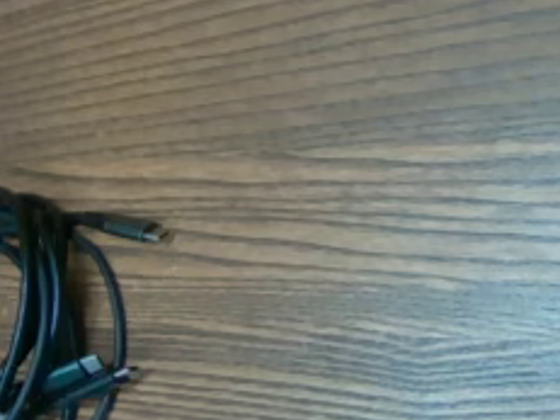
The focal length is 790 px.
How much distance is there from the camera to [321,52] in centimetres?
32.9

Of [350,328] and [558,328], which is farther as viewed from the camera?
[350,328]

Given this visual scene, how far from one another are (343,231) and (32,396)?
13.8cm

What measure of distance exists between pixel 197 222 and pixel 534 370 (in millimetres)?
148

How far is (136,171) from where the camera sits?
353 millimetres

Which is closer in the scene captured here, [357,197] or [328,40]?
[357,197]

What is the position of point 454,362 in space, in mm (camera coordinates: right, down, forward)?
(63, 54, 278)

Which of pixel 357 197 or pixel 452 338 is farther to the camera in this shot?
pixel 357 197

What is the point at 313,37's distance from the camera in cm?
33.2

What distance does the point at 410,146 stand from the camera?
0.993 ft

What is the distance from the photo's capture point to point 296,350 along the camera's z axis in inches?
11.95

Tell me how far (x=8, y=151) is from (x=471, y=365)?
0.781ft

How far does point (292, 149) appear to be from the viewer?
324 millimetres

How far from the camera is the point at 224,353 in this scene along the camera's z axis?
316 millimetres

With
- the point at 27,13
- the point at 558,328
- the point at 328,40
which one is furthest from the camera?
the point at 27,13

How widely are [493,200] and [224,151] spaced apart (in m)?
0.116

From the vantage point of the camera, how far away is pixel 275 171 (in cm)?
32.5

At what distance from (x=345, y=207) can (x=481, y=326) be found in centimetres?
7.0

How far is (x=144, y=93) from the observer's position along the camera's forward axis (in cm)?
36.1

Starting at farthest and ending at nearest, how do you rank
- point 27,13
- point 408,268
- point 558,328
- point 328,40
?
point 27,13 > point 328,40 > point 408,268 > point 558,328

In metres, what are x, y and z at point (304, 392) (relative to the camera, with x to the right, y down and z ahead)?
(0.010, 0.068, 0.298)

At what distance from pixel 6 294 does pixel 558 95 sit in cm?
25.2

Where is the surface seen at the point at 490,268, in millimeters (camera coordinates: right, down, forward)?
(77, 21, 279)
